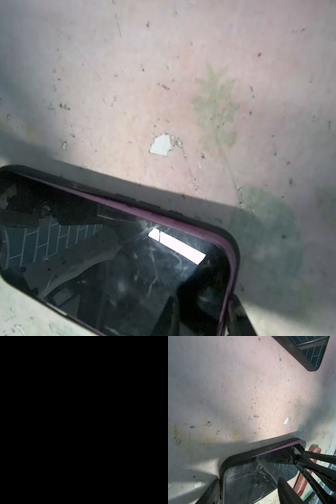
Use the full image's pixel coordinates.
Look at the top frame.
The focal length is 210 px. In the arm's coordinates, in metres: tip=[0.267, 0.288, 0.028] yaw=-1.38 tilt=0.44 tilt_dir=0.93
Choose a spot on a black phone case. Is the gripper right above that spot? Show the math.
Black phone case: at (114, 258)
Spot straight below the gripper: (201, 297)
Error right in the picture ≈ -0.049 m
Error up in the picture ≈ 0.012 m
Picture right, in the arm's axes = (cos(yaw), sin(yaw)) = (cos(-1.38), sin(-1.38)) = (0.190, -0.982)
Picture up, in the arm's axes = (-sin(yaw), cos(yaw)) = (0.982, 0.190)
Move = error right × picture right + error up × picture up = -0.049 × (0.190, -0.982) + 0.012 × (0.982, 0.190) = (0.002, 0.050) m
New position = tip + move = (0.267, 0.288) + (0.002, 0.050) = (0.269, 0.338) m
Length of the move = √(0.002² + 0.050²) = 0.050 m
Lined up (within 0.02 m)? 0.050 ≥ 0.02, so no
